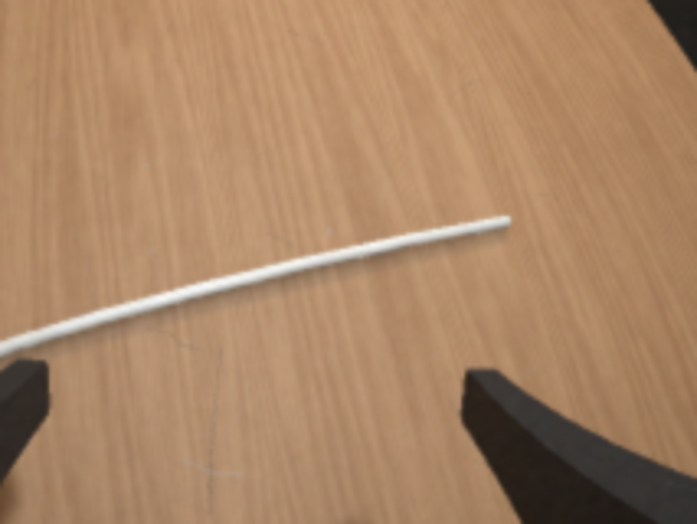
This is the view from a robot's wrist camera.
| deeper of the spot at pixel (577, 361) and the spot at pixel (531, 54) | The spot at pixel (531, 54). |
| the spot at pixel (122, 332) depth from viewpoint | 0.192 meters. |
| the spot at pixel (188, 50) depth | 0.250 meters. |
